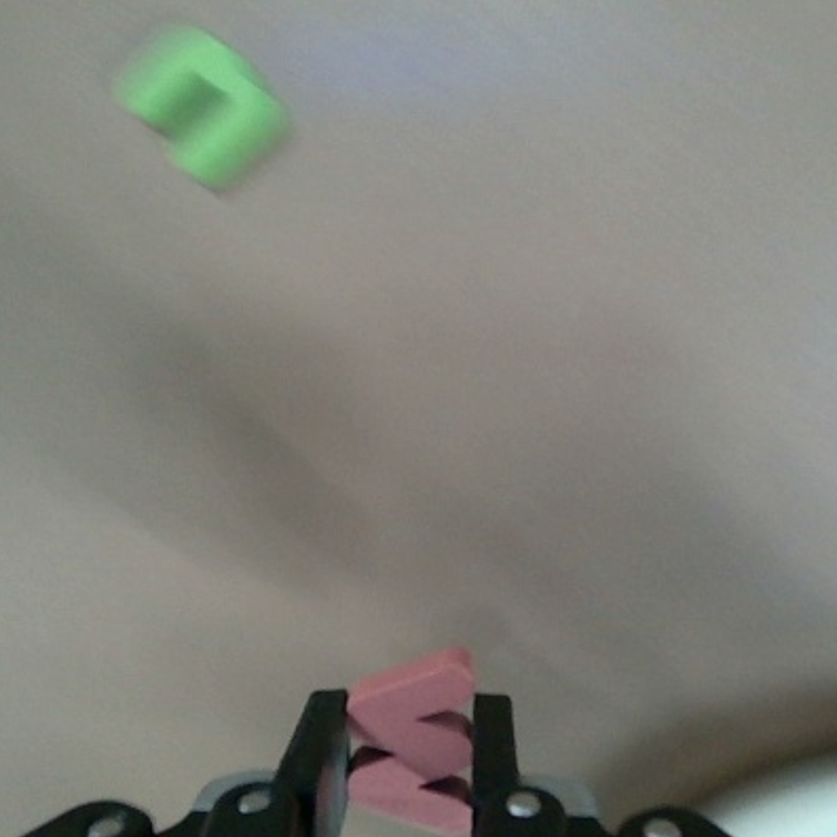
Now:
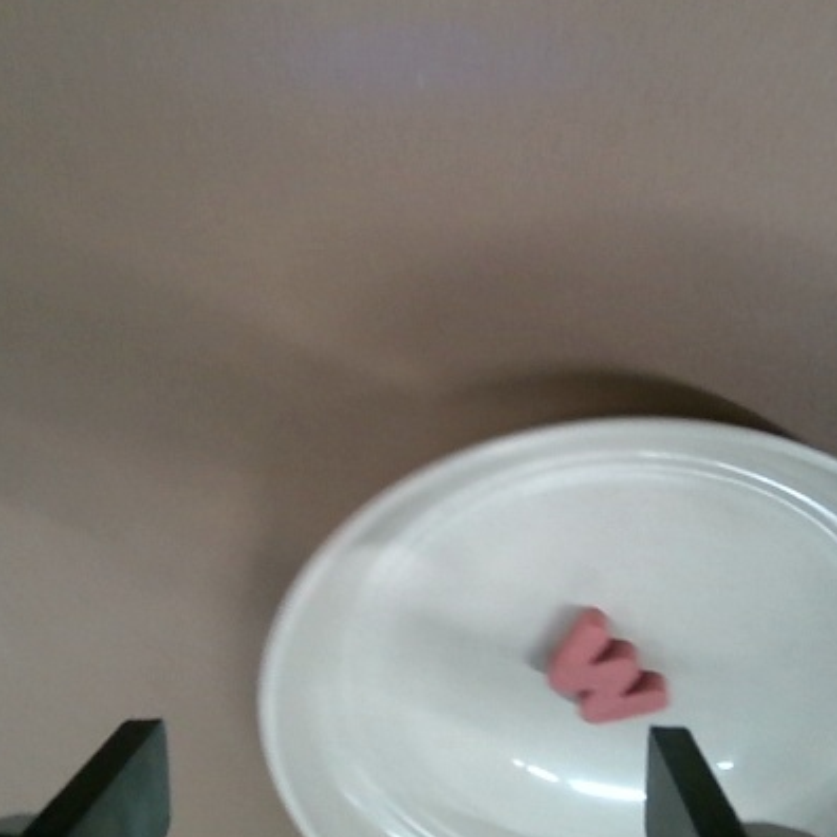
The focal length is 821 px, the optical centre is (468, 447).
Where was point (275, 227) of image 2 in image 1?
[809, 504]
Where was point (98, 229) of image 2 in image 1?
[646, 451]
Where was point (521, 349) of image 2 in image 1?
out of view
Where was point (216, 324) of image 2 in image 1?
[705, 564]
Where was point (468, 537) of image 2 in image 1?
out of view
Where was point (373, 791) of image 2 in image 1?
out of view
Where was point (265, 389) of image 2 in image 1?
[713, 631]
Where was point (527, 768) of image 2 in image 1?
out of view
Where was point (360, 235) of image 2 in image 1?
out of view
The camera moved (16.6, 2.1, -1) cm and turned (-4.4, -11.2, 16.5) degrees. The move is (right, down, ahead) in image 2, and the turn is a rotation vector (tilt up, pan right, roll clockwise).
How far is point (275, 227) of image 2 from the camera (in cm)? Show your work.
In image 1: (809, 504)
Lens distortion: small
Without the rotation = (809, 504) rotated by (4.4, 11.2, -16.5) degrees = (1009, 309)
Disparity in x = 1009 - 275 = 734 px
Pixels from centre = 1009 - 468 = 541 px
Depth = (focal length · move right - pixels from centre · move ahead) / disparity = (821 · 16.6 - 541 · (-1)) / 734 = (13628.6 - (-541)) / 734 = 14169.6 / 734 = 19.3 cm
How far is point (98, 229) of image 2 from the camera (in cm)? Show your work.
In image 1: (646, 451)
Lens distortion: small
Without the rotation = (646, 451) rotated by (4.4, 11.2, -16.5) degrees = (807, 308)
Disparity in x = 807 - 98 = 709 px
Pixels from centre = 807 - 468 = 339 px
Depth = (focal length · move right - pixels from centre · move ahead) / disparity = (821 · 16.6 - 339 · (-1)) / 709 = (13628.6 - (-339)) / 709 = 13967.6 / 709 = 19.7 cm
